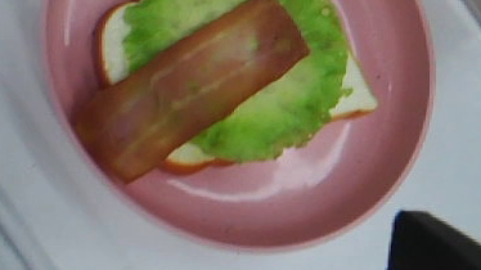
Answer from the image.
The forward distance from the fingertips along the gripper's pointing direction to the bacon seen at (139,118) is 18 centimetres.
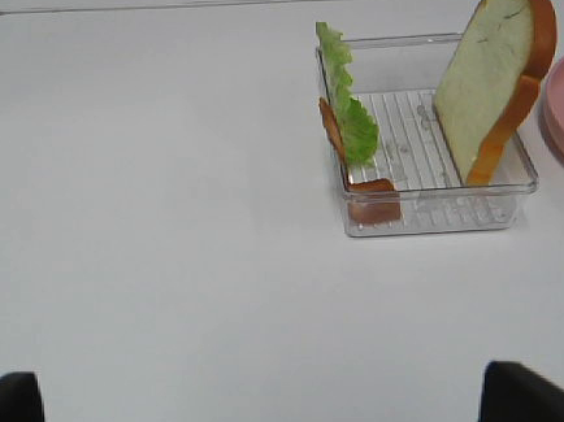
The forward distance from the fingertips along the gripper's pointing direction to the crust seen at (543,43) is 33 centimetres.
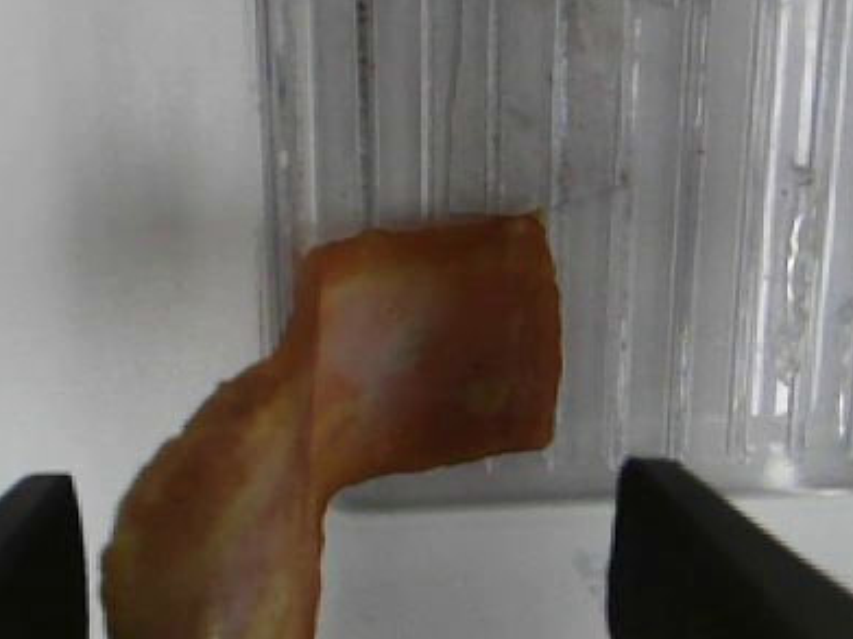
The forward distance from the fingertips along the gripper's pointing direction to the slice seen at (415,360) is 6 centimetres.
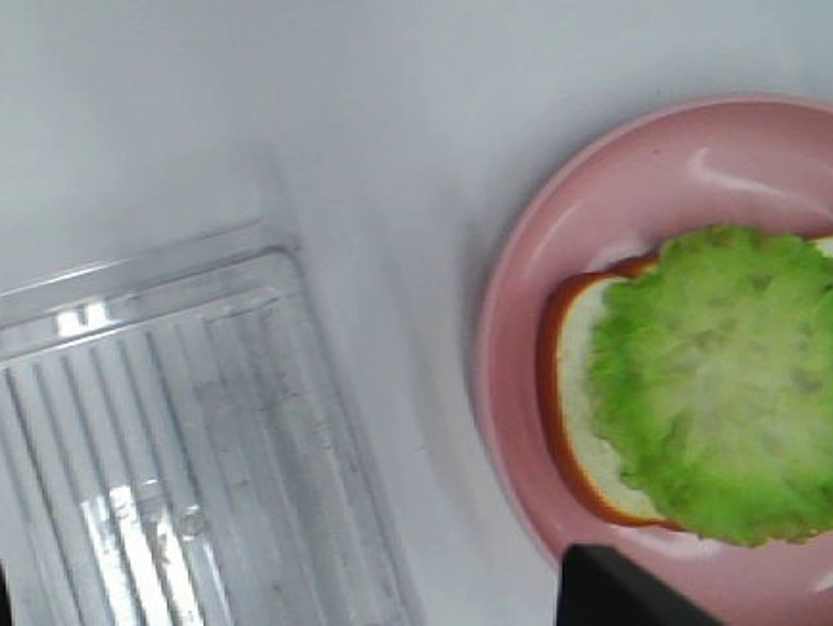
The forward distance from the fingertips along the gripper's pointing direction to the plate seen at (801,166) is 26 centimetres.
